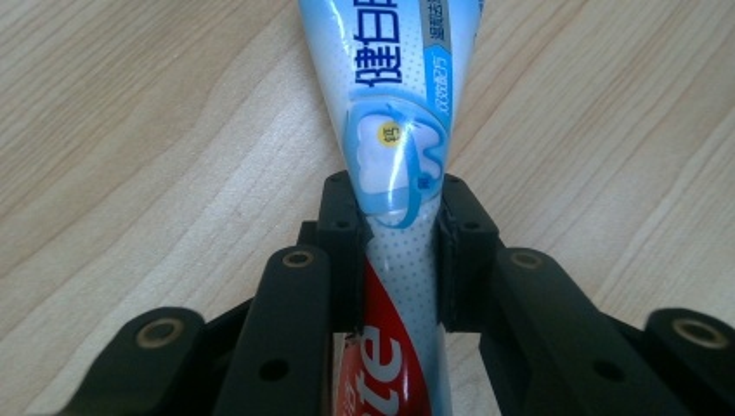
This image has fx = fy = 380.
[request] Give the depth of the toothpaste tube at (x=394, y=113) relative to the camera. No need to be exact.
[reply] ~3in
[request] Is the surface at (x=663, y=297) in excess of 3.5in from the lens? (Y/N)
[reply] Y
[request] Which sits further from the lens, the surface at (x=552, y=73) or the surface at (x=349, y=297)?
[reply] the surface at (x=552, y=73)
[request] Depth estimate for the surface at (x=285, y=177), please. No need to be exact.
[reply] ~5in
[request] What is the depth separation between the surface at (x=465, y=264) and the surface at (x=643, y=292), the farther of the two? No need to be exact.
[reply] ~2in
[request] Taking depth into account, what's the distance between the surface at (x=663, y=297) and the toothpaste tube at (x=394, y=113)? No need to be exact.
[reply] ~5in
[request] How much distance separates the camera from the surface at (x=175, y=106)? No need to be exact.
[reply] ~5in
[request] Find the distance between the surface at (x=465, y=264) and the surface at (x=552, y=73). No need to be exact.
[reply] ~4in
